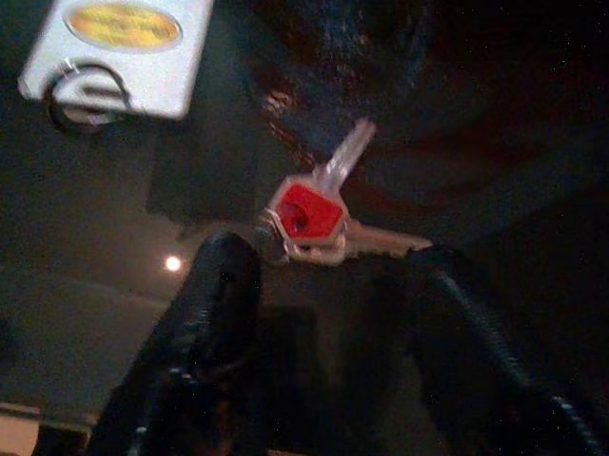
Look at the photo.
Say which is nearer to the lens: the point at x=435, y=264 or the point at x=26, y=309.
the point at x=435, y=264
Estimate how far from the lens the point at x=23, y=350 is. No need to be exact. Don't use digits.
four inches
Please verify whether the lens is less than 3.2 inches from the point at x=88, y=281.
nope
Taking 2.9 inches as the threshold, is the point at x=71, y=267 beyond it from the camera?
yep
